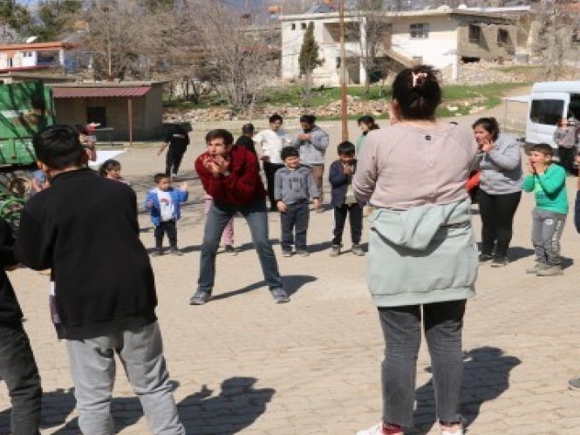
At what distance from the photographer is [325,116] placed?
161 feet

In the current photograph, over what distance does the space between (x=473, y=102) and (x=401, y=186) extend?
47734 mm

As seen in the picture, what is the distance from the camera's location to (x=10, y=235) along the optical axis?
14.0 ft

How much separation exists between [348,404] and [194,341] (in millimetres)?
2384

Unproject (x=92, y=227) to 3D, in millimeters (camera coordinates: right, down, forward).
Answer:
(-900, 47, 4070)

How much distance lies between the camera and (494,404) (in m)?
5.40

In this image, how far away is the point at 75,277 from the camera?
4083mm

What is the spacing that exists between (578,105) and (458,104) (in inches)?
1091

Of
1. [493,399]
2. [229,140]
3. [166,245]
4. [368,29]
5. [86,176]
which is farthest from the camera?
[368,29]

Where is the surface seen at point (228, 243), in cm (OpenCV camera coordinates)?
(-83, 36, 1226)

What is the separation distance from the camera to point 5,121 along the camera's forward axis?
76.4 feet

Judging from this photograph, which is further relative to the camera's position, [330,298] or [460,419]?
[330,298]

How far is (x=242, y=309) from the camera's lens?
886 centimetres

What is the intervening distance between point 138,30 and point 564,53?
102 feet

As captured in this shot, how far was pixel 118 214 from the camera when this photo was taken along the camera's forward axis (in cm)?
411

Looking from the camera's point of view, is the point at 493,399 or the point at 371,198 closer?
the point at 371,198

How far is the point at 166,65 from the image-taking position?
193ft

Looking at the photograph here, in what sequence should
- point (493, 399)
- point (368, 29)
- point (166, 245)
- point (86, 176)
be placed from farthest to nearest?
point (368, 29), point (166, 245), point (493, 399), point (86, 176)

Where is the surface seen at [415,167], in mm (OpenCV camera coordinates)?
(599, -237, 4353)

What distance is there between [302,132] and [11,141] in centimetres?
1115

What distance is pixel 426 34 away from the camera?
64.2 metres

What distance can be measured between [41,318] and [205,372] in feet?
9.55

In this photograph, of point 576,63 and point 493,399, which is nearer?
point 493,399
